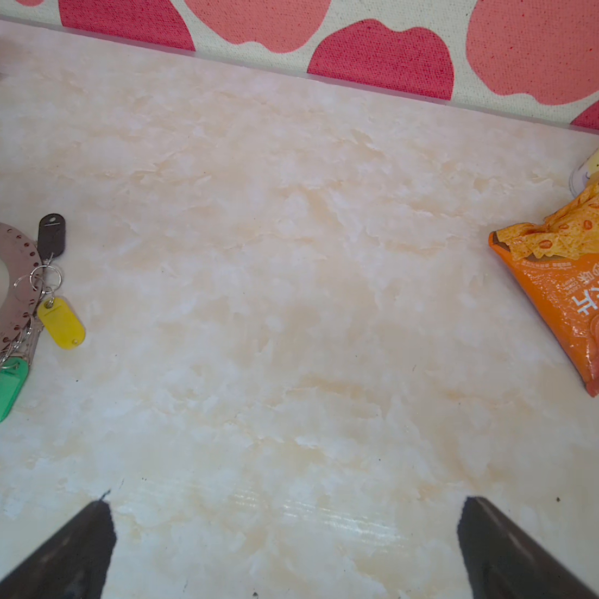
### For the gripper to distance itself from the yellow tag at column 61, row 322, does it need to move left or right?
Right.

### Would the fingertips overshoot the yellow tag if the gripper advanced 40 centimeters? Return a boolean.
True

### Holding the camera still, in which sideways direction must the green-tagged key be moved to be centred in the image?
Right.

